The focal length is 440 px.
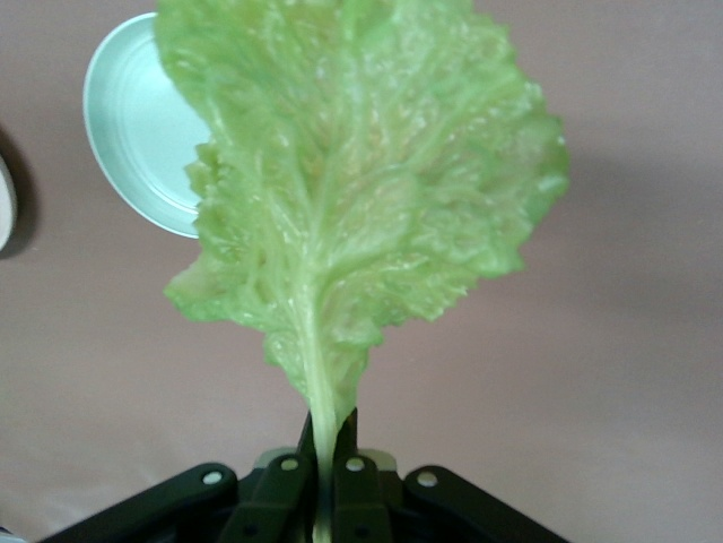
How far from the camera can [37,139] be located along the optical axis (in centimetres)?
44.8

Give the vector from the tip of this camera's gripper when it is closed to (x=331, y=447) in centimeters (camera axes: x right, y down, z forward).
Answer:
(0.1, -0.7, -3.1)

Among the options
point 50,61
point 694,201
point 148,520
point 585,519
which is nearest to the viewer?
point 148,520

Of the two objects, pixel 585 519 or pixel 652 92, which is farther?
pixel 585 519

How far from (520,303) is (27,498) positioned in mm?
865

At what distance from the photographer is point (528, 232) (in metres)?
0.117

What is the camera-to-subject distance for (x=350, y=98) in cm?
11.0

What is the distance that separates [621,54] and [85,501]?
37.28 inches

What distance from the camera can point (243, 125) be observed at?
11.1 centimetres

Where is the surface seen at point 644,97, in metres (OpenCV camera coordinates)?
(0.227, -0.142, 0.351)

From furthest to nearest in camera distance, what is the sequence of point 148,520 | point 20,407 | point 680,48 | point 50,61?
point 20,407
point 50,61
point 680,48
point 148,520

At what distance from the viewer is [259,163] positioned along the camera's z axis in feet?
0.377

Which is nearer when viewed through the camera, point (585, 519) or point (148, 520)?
point (148, 520)

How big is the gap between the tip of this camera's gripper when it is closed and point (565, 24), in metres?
0.350

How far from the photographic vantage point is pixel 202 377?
1.838ft

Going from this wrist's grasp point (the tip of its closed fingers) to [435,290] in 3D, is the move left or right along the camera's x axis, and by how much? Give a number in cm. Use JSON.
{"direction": "right", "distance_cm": 3.2}

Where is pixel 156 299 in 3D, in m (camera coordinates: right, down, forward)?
(-0.246, 0.030, 0.516)

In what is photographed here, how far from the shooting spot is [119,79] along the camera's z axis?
39.7cm

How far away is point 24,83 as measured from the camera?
423mm

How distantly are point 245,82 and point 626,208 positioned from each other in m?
0.388

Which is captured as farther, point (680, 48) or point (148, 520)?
point (680, 48)

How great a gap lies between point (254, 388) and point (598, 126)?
0.471m

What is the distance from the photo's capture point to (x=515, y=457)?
54.2 centimetres

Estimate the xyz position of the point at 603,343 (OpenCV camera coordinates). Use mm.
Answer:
(250, 73, 453)

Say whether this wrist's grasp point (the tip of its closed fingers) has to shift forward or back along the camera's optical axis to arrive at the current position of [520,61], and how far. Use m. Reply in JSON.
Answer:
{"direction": "forward", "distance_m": 0.189}

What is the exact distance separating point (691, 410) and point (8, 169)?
2.583 feet

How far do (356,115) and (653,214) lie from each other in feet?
1.257
